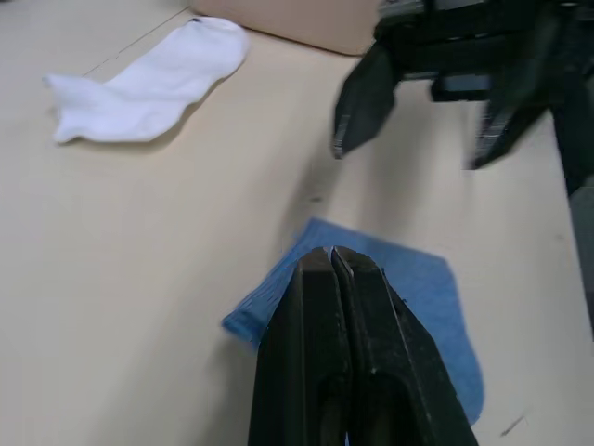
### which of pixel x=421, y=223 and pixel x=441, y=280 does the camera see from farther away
Pixel x=421, y=223

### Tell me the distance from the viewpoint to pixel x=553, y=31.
Around 4.7 in

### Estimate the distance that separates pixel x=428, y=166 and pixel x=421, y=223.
Around 2.2 in

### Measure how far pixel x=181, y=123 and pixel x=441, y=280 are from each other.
Around 8.2 in

